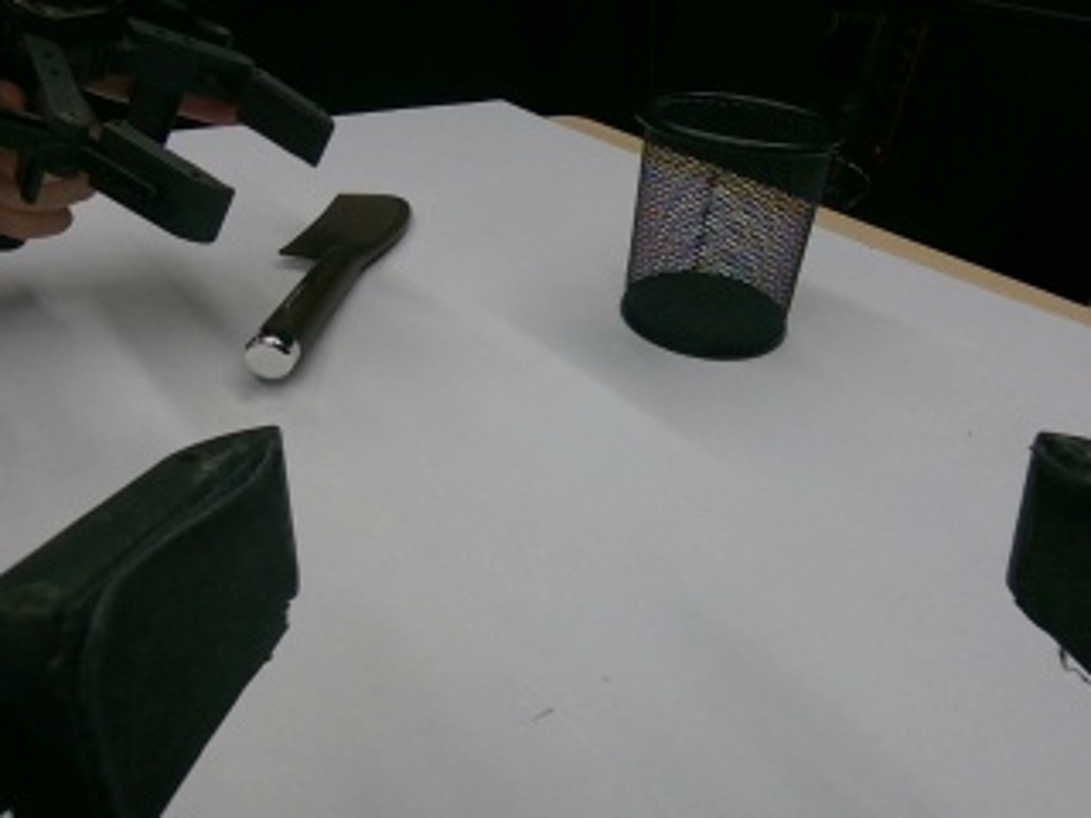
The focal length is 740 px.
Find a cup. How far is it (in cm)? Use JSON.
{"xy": [738, 148], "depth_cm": 29.2}
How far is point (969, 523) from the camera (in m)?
0.26
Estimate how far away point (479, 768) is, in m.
0.17
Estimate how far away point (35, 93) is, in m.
0.25
